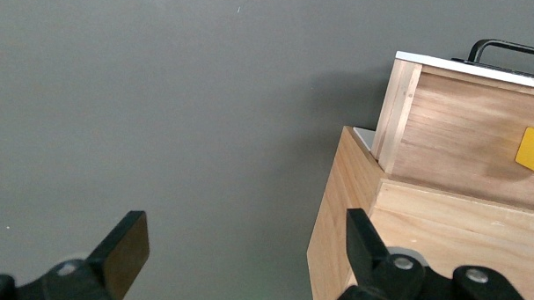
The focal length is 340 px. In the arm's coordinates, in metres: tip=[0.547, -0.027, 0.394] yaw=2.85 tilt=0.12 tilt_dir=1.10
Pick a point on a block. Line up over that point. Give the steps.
Block: pixel (532, 156)
Spot straight below the gripper: (269, 89)
Error right in the image: about 0.339 m
Error up in the image: about -0.066 m
Image right, in the arm's axes = (cos(yaw), sin(yaw)) = (cos(2.85), sin(2.85)) = (-0.958, 0.287)
Image up, in the arm's axes = (-sin(yaw), cos(yaw)) = (-0.287, -0.958)
Move = error right * image right + error up * image up = 0.339 * (-0.958, 0.287) + (-0.066) * (-0.287, -0.958) = (-0.306, 0.161) m
Goal = tip + move = (0.547, -0.027) + (-0.306, 0.161) = (0.241, 0.134) m
Distance to move = sqrt((-0.306)^2 + 0.161^2) = 0.346 m
Lined up before the move (within 0.02 m)? 0.346 >= 0.02, so no
